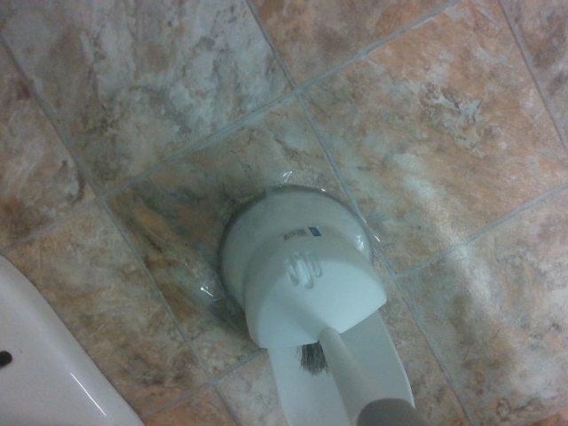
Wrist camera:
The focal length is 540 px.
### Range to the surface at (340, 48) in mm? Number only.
466

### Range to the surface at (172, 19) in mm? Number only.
454

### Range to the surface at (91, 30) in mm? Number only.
451

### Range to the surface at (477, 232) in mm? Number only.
502

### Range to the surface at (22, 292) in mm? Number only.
470

